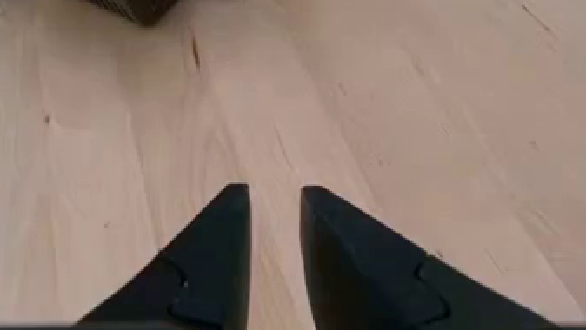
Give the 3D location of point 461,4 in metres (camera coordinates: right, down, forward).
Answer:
(0.087, -0.084, 0.300)

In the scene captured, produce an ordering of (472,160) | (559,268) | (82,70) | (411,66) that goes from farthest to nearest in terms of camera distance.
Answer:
1. (82,70)
2. (411,66)
3. (472,160)
4. (559,268)

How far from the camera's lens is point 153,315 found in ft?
0.196

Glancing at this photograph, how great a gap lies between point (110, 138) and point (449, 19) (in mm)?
184

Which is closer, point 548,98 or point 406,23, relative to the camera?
point 548,98

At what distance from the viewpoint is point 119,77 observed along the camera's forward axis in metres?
0.301

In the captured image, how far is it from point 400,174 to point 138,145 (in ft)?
0.413

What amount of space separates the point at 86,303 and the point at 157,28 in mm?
162

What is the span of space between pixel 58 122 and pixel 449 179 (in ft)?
0.646

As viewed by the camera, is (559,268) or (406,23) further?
(406,23)

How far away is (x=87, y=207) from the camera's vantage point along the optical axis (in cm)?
26.0

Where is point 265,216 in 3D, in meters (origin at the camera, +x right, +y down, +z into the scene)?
(-0.013, 0.022, 0.247)

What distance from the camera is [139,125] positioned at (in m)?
0.282

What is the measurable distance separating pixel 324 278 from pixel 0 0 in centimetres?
35.5

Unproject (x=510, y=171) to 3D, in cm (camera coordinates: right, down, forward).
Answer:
(8.9, 0.2, 24.7)

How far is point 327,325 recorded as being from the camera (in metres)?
0.091

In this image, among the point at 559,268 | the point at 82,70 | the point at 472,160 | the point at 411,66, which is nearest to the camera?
the point at 559,268

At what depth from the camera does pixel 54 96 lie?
0.300m

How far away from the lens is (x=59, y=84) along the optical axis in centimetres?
30.5

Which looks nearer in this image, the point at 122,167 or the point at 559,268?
the point at 559,268

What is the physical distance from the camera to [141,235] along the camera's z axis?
249 mm

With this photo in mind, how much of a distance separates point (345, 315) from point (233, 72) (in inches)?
8.87

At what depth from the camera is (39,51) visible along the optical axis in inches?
12.63
